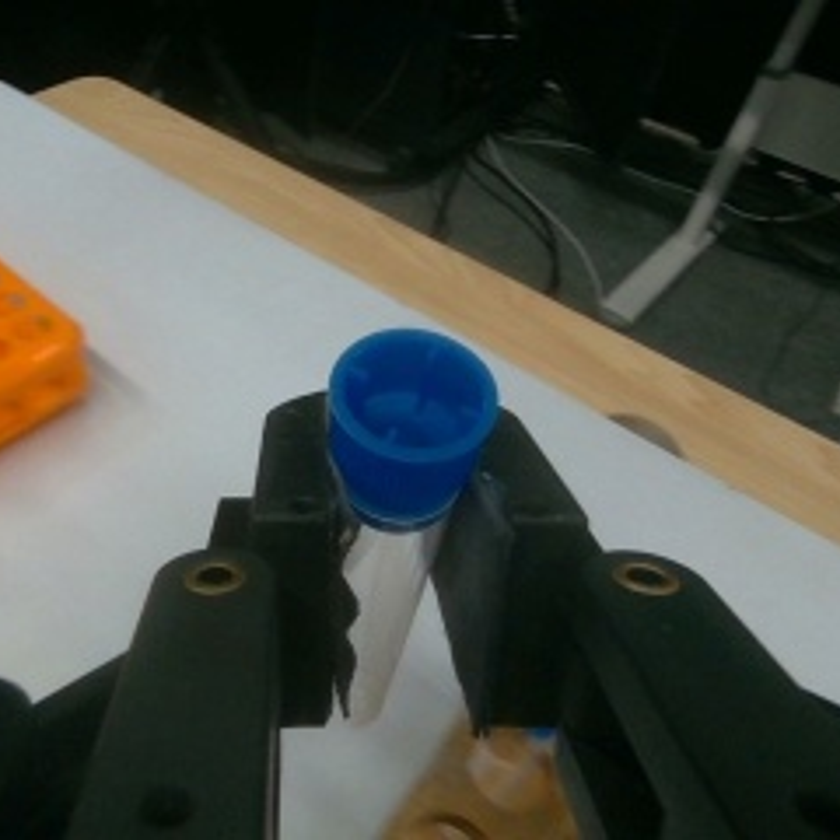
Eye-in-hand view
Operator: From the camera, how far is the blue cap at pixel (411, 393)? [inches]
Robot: 3.5 inches.
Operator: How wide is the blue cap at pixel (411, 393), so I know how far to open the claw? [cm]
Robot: 1.7 centimeters.
